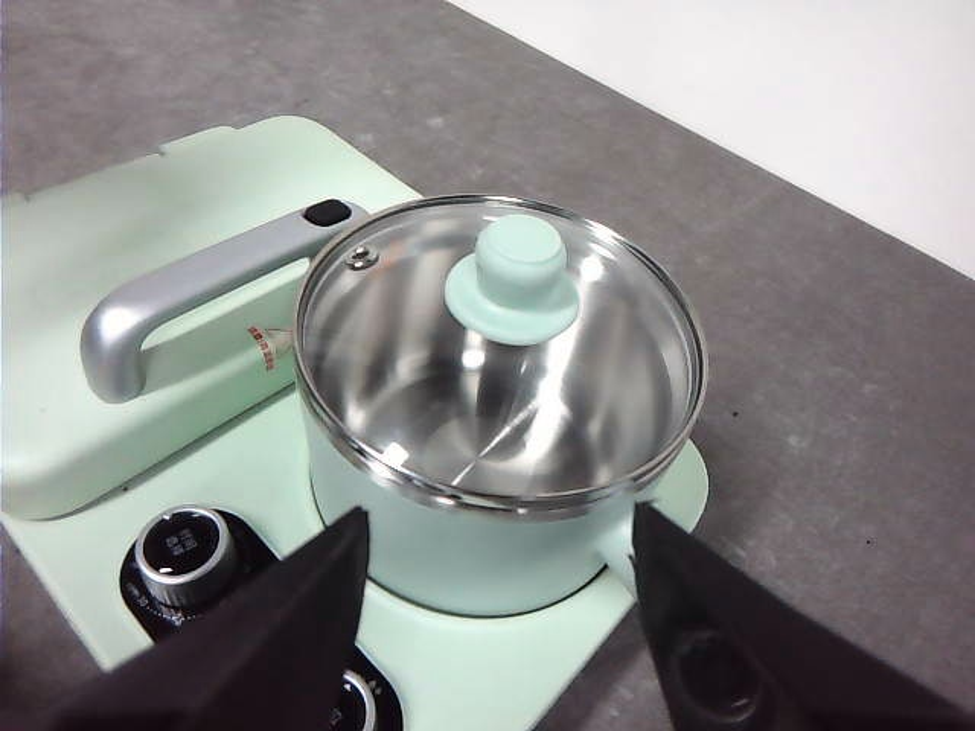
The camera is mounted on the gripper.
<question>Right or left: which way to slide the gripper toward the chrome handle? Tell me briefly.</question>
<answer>Left, that's it.</answer>
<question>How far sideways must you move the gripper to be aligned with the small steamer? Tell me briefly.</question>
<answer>For the small steamer: 9 millimeters to the left.</answer>
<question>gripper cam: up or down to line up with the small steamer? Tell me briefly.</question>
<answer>Nudge it down.</answer>
